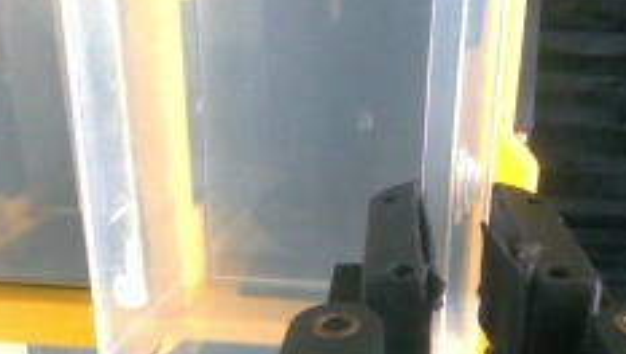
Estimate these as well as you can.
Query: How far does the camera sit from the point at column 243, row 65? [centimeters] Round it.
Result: 17 cm
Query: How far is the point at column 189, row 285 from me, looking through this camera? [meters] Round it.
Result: 0.19 m
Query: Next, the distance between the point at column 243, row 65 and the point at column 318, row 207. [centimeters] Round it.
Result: 5 cm
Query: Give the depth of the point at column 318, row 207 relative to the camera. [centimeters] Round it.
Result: 18 cm
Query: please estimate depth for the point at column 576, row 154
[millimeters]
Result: 1900 mm
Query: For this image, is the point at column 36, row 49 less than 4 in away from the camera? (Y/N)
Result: N
